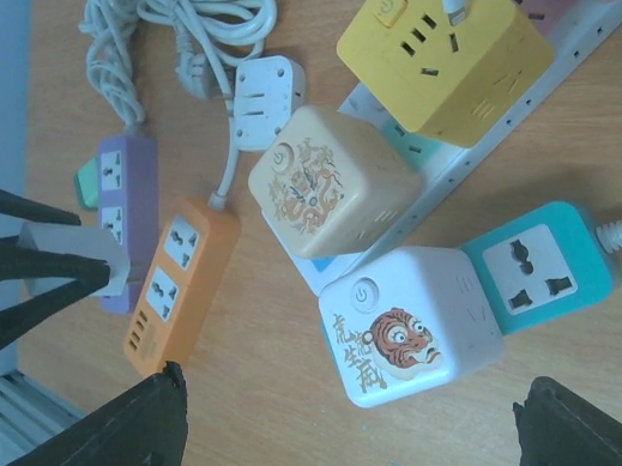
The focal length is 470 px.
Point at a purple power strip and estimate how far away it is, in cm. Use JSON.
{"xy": [128, 158], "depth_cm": 40.9}
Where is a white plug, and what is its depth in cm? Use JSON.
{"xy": [410, 326], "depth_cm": 18.5}
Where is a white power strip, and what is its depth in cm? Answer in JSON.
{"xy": [591, 20], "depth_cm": 20.2}
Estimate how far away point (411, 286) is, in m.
0.186
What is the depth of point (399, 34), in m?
0.188
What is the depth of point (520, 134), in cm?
24.8
